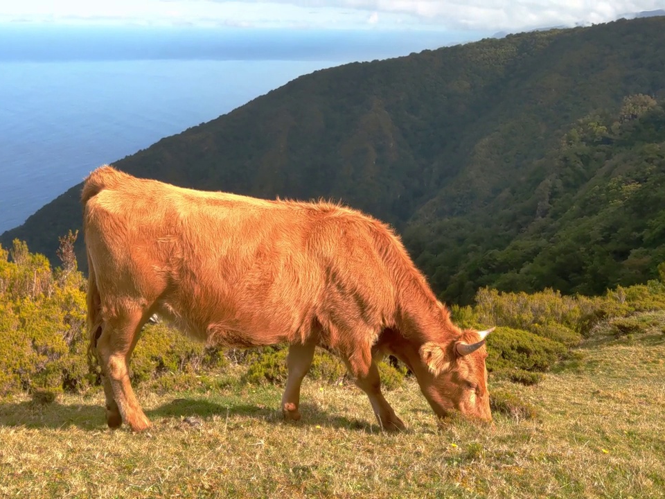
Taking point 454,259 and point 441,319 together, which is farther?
point 454,259

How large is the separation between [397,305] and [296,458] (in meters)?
2.27

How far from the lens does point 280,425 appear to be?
7041 millimetres

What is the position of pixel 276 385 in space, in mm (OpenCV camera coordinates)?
(-927, 2230, 10217)

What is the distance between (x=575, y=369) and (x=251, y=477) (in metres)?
13.4

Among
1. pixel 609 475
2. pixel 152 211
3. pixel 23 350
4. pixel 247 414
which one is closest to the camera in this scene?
pixel 609 475

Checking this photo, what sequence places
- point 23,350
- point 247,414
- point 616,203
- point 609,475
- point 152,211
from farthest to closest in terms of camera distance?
point 616,203 → point 23,350 → point 247,414 → point 152,211 → point 609,475

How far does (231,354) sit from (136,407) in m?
5.81

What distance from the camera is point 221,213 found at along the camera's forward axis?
258 inches

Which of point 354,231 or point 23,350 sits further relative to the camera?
point 23,350

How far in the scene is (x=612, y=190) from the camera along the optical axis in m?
63.7

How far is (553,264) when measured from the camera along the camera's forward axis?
5180 cm

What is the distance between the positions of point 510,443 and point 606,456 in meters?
0.87

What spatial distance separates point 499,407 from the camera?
8.53 m

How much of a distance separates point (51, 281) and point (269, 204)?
10591mm

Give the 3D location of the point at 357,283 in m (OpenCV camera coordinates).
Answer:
(0.27, 0.37, 6.81)

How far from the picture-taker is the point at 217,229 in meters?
6.46

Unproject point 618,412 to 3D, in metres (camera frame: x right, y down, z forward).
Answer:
(4.45, 2.53, 9.75)

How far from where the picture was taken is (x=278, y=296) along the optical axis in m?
6.55

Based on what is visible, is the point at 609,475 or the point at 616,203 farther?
the point at 616,203

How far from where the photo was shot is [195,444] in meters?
6.16

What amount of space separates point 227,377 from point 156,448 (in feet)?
15.8

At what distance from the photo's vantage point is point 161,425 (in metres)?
6.94
